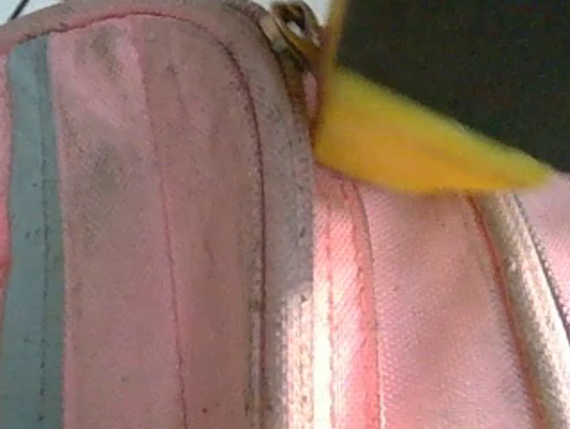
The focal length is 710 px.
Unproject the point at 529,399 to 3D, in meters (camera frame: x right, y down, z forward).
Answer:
(0.036, 0.027, 0.103)

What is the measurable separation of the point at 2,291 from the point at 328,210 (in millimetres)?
59

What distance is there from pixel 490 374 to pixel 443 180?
0.097 feet

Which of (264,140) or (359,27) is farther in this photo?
(264,140)

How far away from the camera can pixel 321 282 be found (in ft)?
0.350

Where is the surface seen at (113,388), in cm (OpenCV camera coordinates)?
(-2.7, 2.7, 10.9)

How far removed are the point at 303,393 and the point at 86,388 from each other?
45 millimetres

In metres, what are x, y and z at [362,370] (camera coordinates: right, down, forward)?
(0.012, 0.023, 0.106)

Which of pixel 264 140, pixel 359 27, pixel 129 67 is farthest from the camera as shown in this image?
pixel 129 67

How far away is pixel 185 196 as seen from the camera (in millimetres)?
111

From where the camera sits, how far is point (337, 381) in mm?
104

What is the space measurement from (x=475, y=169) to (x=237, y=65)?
0.126 ft

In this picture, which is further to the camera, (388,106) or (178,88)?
(178,88)

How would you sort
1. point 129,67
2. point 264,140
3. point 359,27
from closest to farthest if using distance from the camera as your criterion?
point 359,27
point 264,140
point 129,67

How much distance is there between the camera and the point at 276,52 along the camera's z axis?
108mm

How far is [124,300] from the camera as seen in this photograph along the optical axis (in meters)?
0.112

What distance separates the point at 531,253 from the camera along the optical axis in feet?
0.364

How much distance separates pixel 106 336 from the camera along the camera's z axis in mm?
112

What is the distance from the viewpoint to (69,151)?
0.124m

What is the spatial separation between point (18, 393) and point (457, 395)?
7.0 centimetres

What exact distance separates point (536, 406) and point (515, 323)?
0.013 m

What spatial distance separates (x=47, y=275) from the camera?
0.119 meters

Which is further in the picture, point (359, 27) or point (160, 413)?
point (160, 413)
